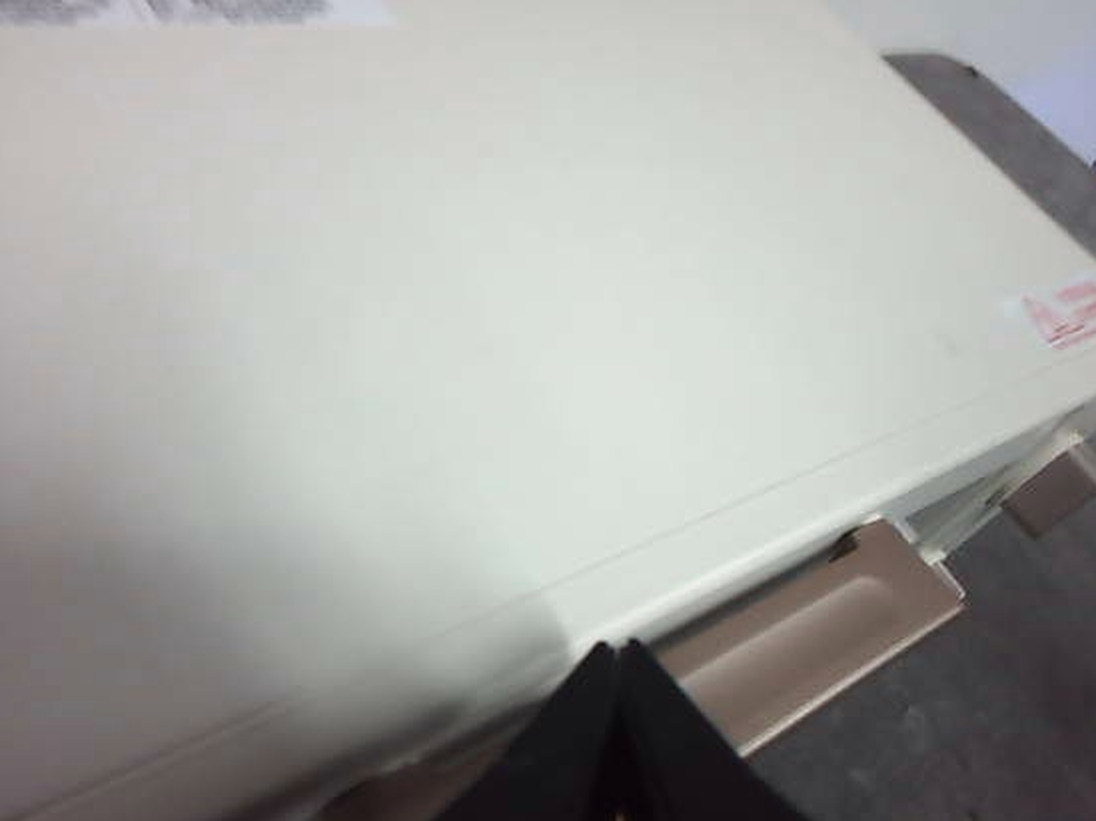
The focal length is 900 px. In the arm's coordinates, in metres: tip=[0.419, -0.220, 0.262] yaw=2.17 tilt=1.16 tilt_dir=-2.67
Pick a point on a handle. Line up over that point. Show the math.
Handle: at (825, 636)
Where the gripper would land: (576, 760)
Gap right in the image: about 0.053 m
Gap up in the image: about 0.037 m
Image right, in the arm's axes = (cos(yaw), sin(yaw)) = (cos(2.17), sin(2.17)) = (-0.564, 0.826)
Image up, in the arm's axes = (-sin(yaw), cos(yaw)) = (-0.826, -0.564)
Move = gap right * image right + gap up * image up = 0.053 * (-0.564, 0.826) + 0.037 * (-0.826, -0.564) = (-0.060, 0.023) m
Goal = tip + move = (0.419, -0.220) + (-0.060, 0.023) = (0.359, -0.197) m
Length of the move = sqrt((-0.060)^2 + 0.023^2) = 0.064 m
Lined up already (within 0.02 m)? 0.064 >= 0.02, so no
